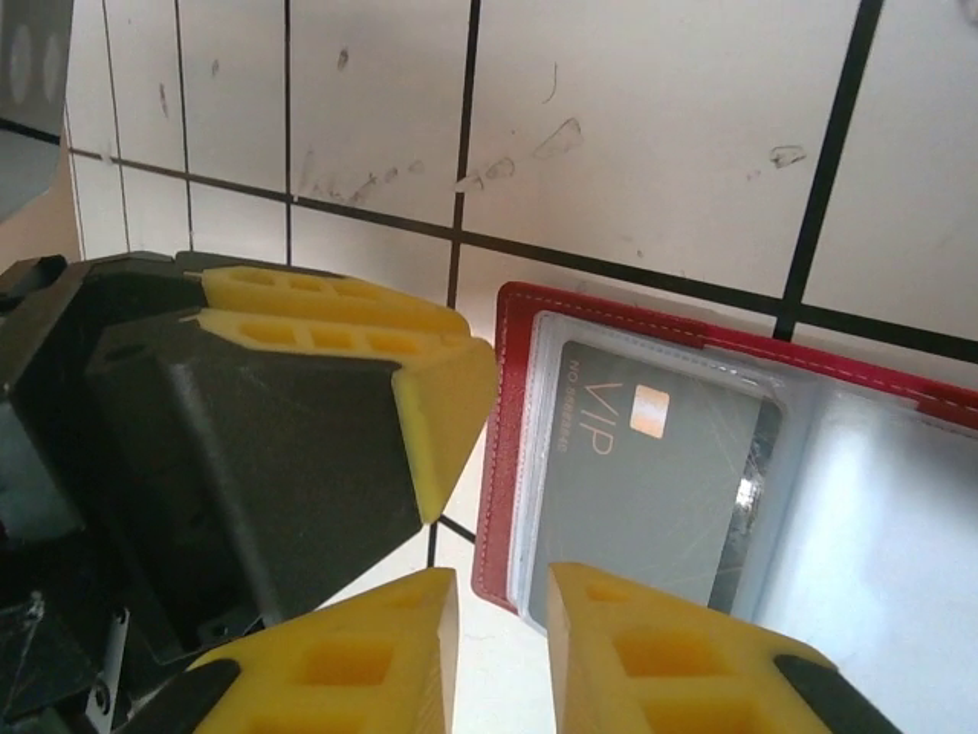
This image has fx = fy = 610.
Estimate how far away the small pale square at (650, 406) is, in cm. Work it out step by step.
Physical size: about 1.1 cm
Endpoints: (646, 433), (653, 389)
Size in pixels = sqrt((653 - 646)^2 + (433 - 389)^2) = 45 px
Distance from the camera = focal length * physical size / size in pixels = 610 * 1.1 / 45 = 14.9 cm
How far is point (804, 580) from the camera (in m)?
0.128
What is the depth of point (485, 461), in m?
0.189
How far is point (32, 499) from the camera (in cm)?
8.2
